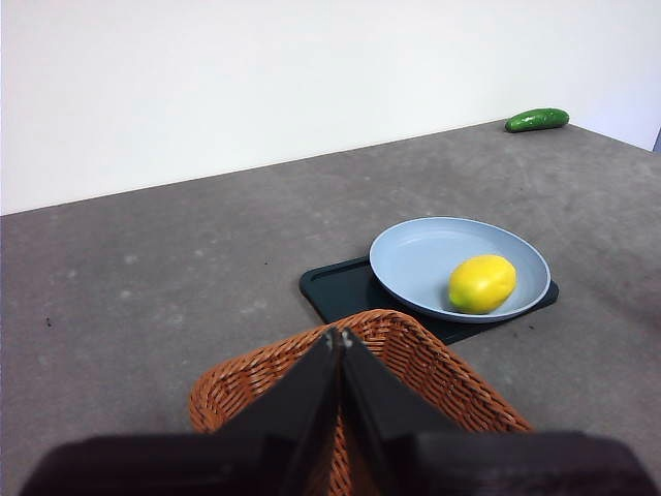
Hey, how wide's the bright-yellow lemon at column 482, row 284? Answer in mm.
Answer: 69 millimetres
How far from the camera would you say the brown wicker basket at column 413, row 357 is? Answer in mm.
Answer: 394 millimetres
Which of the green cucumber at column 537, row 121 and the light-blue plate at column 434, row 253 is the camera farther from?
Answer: the green cucumber
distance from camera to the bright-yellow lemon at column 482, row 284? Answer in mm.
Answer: 483 millimetres
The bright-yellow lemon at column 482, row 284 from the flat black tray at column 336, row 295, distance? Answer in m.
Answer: 0.159 metres
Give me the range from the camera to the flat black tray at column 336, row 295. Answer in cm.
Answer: 53.1 centimetres
